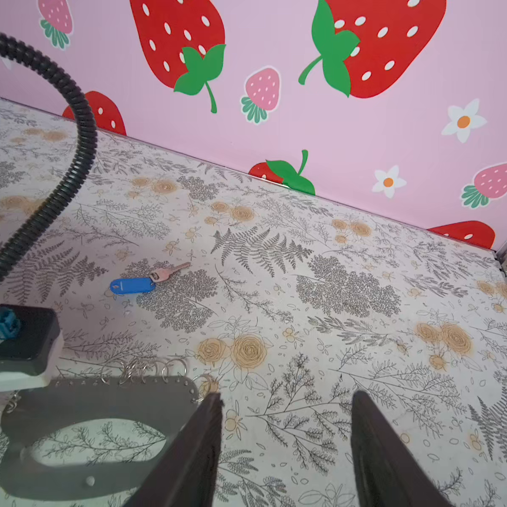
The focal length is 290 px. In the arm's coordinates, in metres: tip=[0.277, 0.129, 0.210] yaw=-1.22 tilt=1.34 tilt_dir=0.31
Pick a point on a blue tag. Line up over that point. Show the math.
Blue tag: at (132, 285)
Going straight down, the gripper lands: below the picture
Error right in the picture: about -0.153 m
Error up in the picture: about 0.195 m
Picture right, in the arm's axes = (cos(yaw), sin(yaw)) = (cos(-1.22), sin(-1.22)) = (0.344, -0.939)
Picture up, in the arm's axes = (-sin(yaw), cos(yaw)) = (0.939, 0.344)
Move = error right * picture right + error up * picture up = -0.153 * (0.344, -0.939) + 0.195 * (0.939, 0.344) = (0.130, 0.211) m
New position = tip + move = (0.277, 0.129) + (0.130, 0.211) = (0.407, 0.340) m
Length of the move = sqrt(0.130^2 + 0.211^2) = 0.248 m
Lined up already (within 0.02 m)? 0.248 >= 0.02, so no
